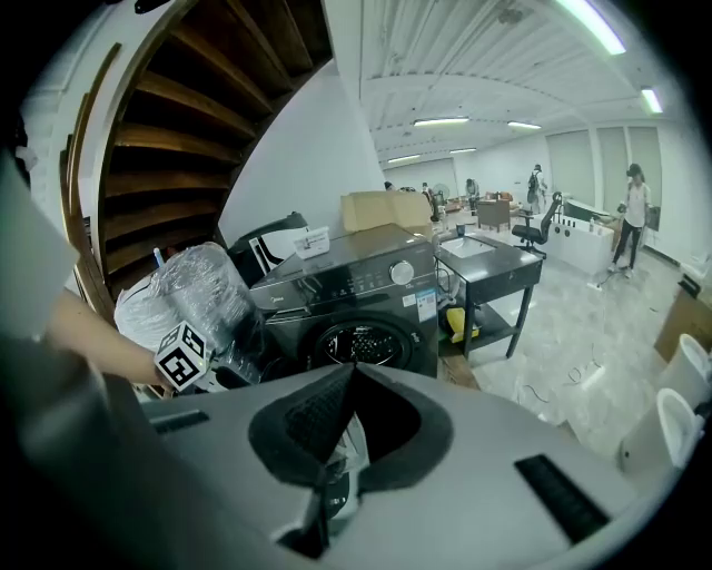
**Question:** Estimate the camera's range to the dark table near (490, 267). Use a full sentence.
**Answer:** Seen from the camera, the dark table near (490, 267) lies at a depth of 72.7 centimeters.

**Question:** Could you figure out which of the spot at (485, 341) and the dark grey front-loading washing machine near (357, 293) is farther away? Use a full sentence.
**Answer:** Comparing the spot at (485, 341) with the dark grey front-loading washing machine near (357, 293), the object at greater depth is the spot at (485, 341).

**Question:** distance between the spot at (305, 305) and the dark grey front-loading washing machine near (357, 293)? Use a full sentence.
**Answer:** The spot at (305, 305) and the dark grey front-loading washing machine near (357, 293) are 16.5 centimeters apart.

**Question:** What's the distance between the spot at (343, 177) and the dark table near (490, 267)? Use a full sentence.
**Answer:** distance from the spot at (343, 177) to the dark table near (490, 267) is roughly 138.2 centimeters

